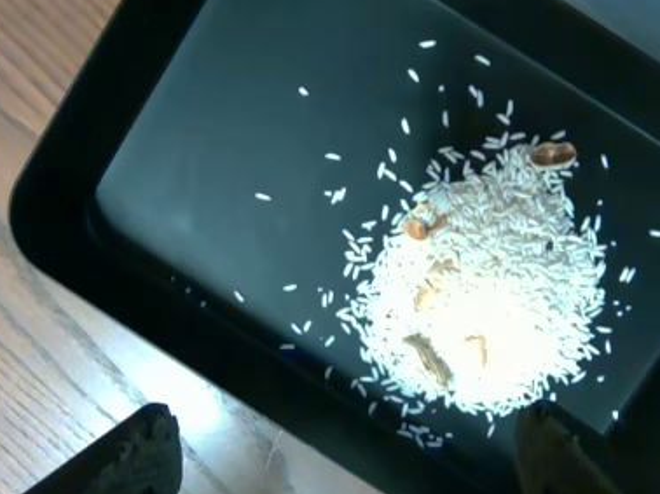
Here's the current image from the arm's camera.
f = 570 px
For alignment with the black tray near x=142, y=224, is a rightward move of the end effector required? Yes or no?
No
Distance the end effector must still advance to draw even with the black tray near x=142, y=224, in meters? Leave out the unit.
0.158
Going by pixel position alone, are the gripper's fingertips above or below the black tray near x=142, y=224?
Below
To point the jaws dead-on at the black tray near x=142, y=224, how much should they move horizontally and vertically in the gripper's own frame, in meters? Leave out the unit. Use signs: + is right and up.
-0.089, -0.036
